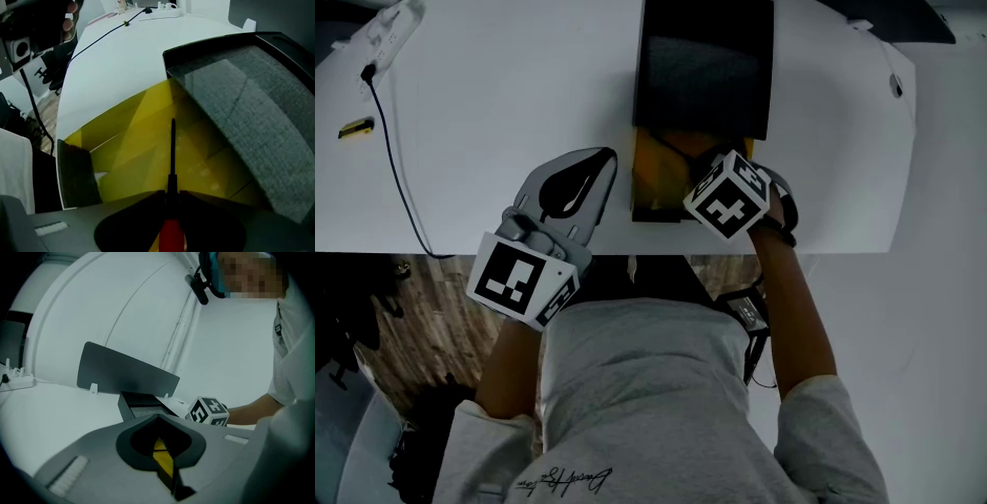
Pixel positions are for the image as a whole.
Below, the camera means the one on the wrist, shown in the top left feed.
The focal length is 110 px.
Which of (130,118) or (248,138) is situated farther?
(130,118)

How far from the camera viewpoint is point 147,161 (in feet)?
0.433

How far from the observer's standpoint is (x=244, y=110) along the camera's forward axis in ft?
0.240

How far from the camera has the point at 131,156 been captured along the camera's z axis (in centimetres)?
14.0

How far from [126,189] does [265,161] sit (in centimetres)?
14.1

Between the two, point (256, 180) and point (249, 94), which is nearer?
point (256, 180)

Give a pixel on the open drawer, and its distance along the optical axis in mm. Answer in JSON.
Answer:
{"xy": [268, 119], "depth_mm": 64}

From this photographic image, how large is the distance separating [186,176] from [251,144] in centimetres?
7.4

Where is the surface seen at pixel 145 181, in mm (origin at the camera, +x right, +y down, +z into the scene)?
(-15, 64, 121)

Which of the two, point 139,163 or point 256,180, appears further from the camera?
point 139,163

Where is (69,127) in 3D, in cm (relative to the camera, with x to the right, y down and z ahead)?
(-17.9, 0.1, 20.2)

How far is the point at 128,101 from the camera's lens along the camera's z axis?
126 millimetres

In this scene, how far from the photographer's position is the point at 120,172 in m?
0.134

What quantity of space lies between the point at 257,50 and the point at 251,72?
6.6cm

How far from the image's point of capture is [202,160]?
0.115m

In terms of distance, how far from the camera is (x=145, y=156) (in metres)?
0.135

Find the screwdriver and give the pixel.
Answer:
[169, 245]

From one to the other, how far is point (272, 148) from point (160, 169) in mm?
110

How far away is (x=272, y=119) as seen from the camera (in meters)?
0.063
